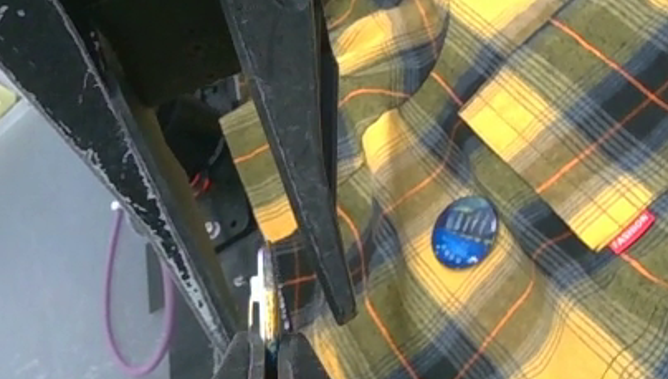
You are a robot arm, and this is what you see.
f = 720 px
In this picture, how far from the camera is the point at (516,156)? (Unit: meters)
0.405
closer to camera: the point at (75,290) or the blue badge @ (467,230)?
blue badge @ (467,230)
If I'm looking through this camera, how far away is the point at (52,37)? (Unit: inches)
5.4
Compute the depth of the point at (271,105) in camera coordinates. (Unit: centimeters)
15.2
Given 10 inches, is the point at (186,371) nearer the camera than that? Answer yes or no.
No.
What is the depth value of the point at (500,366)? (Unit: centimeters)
37.6
